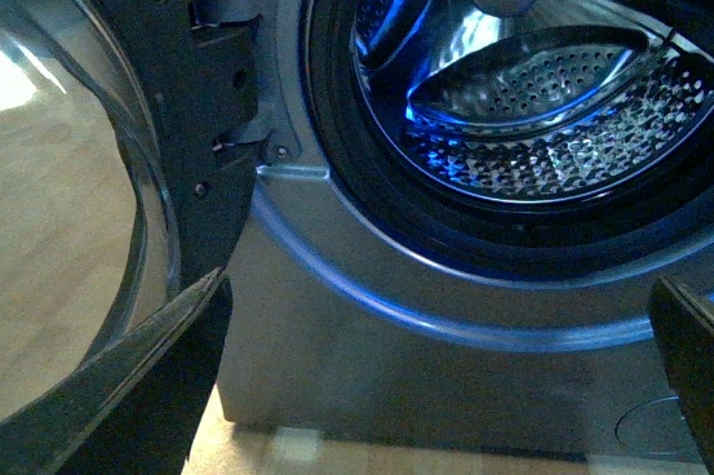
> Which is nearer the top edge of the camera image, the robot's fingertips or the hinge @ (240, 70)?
the hinge @ (240, 70)
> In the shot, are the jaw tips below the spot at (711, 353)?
no
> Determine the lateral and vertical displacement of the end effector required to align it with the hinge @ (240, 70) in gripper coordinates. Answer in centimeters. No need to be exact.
left by 10 centimeters, down by 3 centimeters
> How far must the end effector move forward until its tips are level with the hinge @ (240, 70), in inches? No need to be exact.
10 inches
